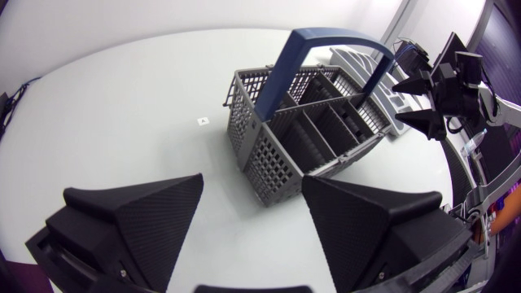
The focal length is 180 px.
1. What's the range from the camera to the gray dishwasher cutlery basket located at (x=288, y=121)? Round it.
9 inches
